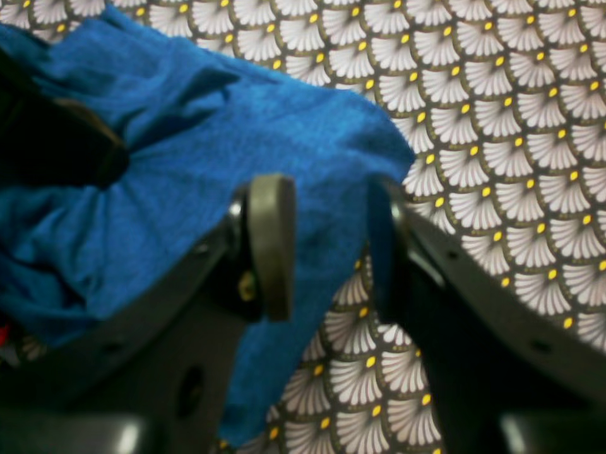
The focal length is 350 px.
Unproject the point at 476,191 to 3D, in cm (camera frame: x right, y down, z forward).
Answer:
(10.3, -2.1, 19.9)

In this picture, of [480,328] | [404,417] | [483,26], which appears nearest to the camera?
[480,328]

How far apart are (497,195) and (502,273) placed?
4.6cm

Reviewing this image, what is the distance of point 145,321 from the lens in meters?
0.064

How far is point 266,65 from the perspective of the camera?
0.729 ft

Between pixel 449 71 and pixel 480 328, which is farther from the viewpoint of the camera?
pixel 449 71

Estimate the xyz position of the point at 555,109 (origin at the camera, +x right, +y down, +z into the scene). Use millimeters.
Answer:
(156, -73, 202)

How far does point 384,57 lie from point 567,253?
0.531 ft

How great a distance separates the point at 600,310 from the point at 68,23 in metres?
0.370

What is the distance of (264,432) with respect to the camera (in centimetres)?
18.3

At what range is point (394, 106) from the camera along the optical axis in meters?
0.212

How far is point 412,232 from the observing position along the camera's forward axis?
85 mm

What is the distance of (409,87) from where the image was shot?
0.700 ft

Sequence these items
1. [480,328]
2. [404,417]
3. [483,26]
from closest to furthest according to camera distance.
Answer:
[480,328], [404,417], [483,26]

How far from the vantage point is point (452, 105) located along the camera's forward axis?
209 millimetres

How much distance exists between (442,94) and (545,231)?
10.4cm

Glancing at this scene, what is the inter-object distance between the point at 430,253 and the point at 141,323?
0.061 meters

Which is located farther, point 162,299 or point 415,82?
point 415,82

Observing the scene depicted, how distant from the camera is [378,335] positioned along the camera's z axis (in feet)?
0.616

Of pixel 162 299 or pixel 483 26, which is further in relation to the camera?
pixel 483 26

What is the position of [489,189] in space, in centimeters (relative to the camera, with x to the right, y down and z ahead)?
(11.1, -2.2, 19.8)

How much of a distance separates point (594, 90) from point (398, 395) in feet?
0.716

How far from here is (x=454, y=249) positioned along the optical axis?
0.080m
